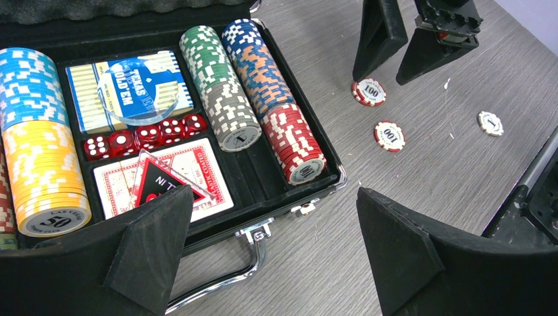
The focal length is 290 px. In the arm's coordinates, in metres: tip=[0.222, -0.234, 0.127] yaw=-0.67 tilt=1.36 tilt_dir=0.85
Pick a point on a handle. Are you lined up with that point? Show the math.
Handle: at (258, 233)
Where the gripper would land if lowered vertically: (250, 229)
Offset right in the image ≈ 0.007 m
Offset up in the image ≈ -0.002 m
Image right, in the arm's axes = (cos(yaw), sin(yaw)) = (cos(-0.67), sin(-0.67)) = (0.784, -0.621)
Image up, in the arm's axes = (-sin(yaw), cos(yaw)) = (0.621, 0.784)
Move = offset right × image right + offset up × image up = 0.007 × (0.784, -0.621) + (-0.002) × (0.621, 0.784) = (0.004, -0.006) m
Target = tip + move = (0.222, -0.234) + (0.004, -0.006) = (0.226, -0.240) m
Distance to move = √(0.004² + (-0.006)²) = 0.007 m
Lined up (within 0.02 m)? 0.007 < 0.02, so yes
